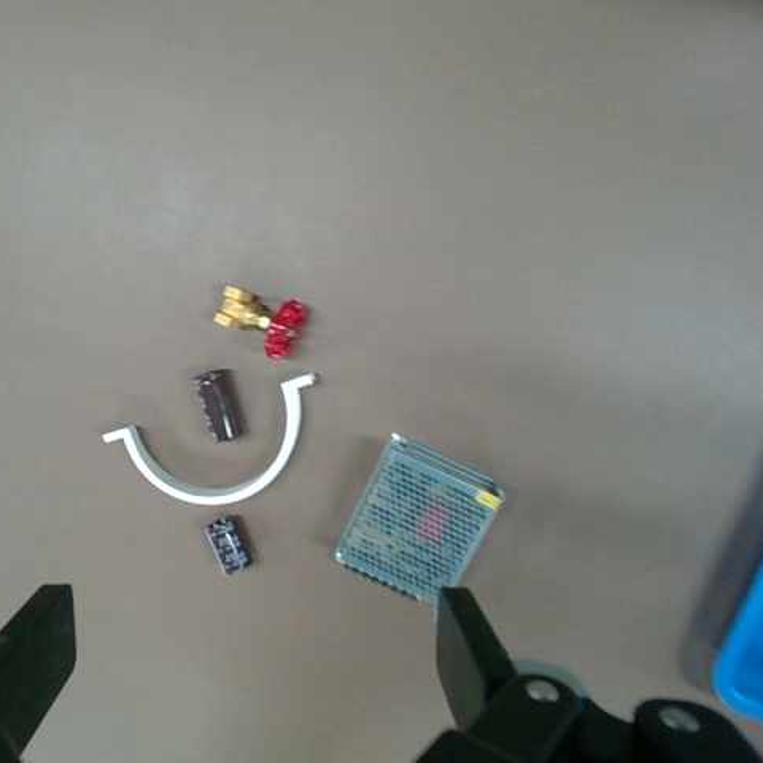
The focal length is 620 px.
Sideways adjustment for the white curved clip? Tell me briefly.
Answer:
Should be 6.6 centimetres left.
How far past the fingertips, in the pointing direction, is the white curved clip? Answer in a sentence.
Answer:
I'd say 39.1 centimetres.
